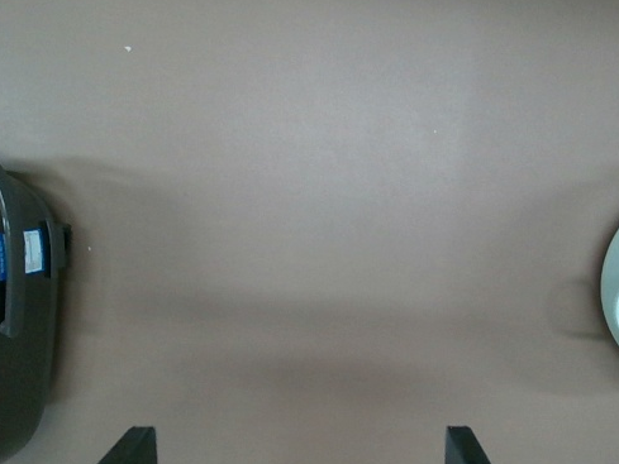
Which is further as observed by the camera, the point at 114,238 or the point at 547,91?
the point at 114,238

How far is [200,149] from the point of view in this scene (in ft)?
1.952

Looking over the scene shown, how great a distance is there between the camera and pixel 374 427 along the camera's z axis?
1.939ft

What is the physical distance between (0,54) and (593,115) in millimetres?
703

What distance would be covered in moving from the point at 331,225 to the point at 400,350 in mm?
173

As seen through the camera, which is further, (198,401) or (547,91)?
(198,401)

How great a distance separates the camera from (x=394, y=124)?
57.3cm

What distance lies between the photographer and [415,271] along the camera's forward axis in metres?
0.578

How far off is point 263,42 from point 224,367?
1.287 feet

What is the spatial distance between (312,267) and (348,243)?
53 mm

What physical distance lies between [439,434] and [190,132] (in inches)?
18.70

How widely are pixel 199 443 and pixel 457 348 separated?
0.343 meters

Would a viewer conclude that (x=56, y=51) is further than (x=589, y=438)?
Yes

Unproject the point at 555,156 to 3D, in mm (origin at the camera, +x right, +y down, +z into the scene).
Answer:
(286, -88, 558)

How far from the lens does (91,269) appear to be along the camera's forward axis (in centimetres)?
61.4

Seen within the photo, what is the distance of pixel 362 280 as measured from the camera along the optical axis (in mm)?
584

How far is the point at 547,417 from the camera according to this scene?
1.875ft

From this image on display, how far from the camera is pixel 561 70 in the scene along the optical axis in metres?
0.554

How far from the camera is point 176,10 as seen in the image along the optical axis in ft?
1.935

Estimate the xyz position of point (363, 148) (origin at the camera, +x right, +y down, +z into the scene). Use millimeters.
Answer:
(64, -98, 578)

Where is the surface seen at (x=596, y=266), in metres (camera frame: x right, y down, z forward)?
(0.339, 0.040, 0.559)
